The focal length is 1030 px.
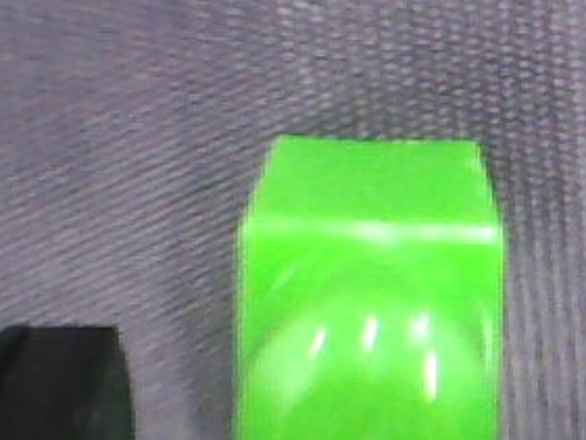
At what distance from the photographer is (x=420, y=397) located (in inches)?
3.86

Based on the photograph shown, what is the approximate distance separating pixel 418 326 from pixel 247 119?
4.7 centimetres

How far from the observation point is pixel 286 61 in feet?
0.434

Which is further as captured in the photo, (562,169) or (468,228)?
(562,169)

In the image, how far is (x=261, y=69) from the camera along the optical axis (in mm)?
133

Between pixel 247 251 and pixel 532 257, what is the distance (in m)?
0.048

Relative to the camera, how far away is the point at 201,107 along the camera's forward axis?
13.5 centimetres

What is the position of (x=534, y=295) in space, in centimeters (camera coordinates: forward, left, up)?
(14.2, -3.3, -1.0)

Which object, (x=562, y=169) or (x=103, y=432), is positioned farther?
(x=562, y=169)

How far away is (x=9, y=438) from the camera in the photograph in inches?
3.64

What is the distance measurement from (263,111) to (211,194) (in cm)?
1.4

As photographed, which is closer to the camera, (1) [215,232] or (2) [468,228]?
(2) [468,228]

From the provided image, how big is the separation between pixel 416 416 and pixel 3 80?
2.82 inches

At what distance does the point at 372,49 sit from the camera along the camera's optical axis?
5.17 inches

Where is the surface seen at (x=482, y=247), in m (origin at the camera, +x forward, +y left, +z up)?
(0.108, -0.020, -0.003)

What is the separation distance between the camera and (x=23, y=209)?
0.142 m

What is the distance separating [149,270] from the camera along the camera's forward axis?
145 millimetres

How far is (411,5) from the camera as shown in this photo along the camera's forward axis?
128 mm

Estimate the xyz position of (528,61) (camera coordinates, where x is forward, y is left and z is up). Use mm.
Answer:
(130, -30, 20)

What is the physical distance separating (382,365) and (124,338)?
0.061m
